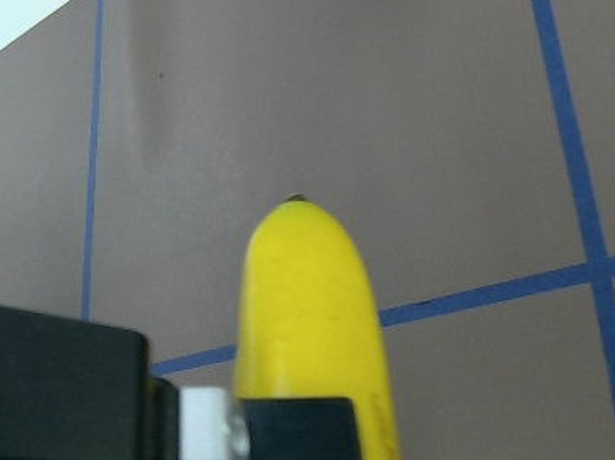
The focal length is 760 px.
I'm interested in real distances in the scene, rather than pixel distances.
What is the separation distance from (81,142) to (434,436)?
0.432 metres

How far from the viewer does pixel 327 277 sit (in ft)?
0.486

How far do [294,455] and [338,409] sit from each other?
11 millimetres

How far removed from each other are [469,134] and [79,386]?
1.190ft

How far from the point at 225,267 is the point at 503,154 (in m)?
0.207

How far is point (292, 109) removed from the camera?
0.529m

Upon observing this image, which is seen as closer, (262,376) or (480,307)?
(262,376)

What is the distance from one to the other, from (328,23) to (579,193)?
8.72 inches

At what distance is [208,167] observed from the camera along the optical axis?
56.8cm

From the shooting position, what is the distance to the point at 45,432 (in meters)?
0.103

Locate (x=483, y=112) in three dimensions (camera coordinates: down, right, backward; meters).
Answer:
(-0.066, 0.099, -0.438)

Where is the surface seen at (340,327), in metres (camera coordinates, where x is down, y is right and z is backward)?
(0.018, 0.006, -0.141)

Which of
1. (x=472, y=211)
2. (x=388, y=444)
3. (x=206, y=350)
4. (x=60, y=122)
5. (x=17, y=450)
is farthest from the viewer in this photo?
(x=60, y=122)

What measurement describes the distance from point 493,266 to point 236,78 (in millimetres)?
260

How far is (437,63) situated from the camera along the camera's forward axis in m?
0.466

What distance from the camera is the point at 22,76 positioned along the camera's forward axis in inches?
30.76

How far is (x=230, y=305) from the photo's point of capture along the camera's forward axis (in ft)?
1.698

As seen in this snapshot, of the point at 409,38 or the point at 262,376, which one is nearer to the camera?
the point at 262,376

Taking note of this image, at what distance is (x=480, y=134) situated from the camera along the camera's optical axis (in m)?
0.436

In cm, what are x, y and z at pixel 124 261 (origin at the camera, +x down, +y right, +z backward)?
(2.5, -14.6, -60.0)

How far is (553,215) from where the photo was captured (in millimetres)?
398

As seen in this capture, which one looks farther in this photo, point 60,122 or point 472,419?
point 60,122

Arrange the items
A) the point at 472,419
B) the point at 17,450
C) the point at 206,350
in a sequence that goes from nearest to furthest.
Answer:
the point at 17,450, the point at 472,419, the point at 206,350
